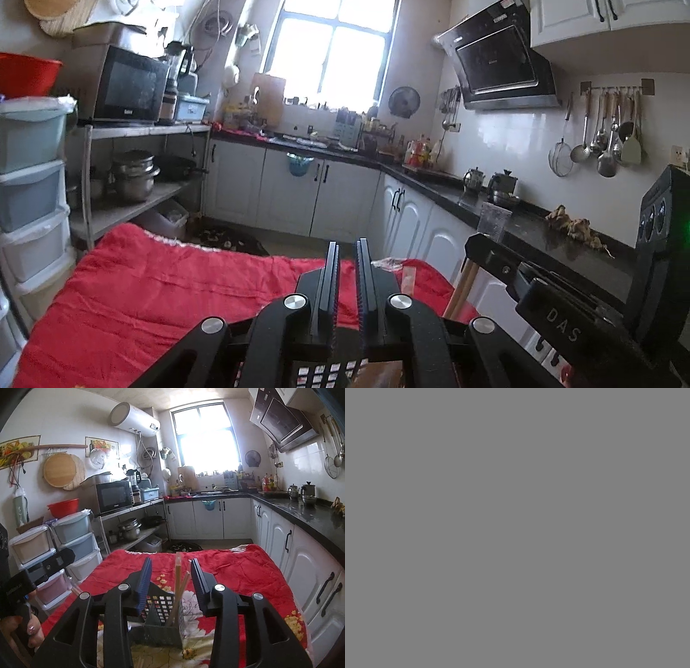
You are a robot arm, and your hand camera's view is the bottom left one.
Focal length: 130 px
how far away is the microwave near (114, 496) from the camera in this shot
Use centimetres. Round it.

Looks like 108 centimetres.

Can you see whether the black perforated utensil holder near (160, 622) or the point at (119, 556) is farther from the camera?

The point at (119, 556) sits farther back.

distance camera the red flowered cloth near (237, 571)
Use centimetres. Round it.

Depth: 41 centimetres.

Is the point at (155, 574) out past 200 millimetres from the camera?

Yes

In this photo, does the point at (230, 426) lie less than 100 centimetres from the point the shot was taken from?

No

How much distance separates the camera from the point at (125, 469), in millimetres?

I'd say 1647 millimetres.

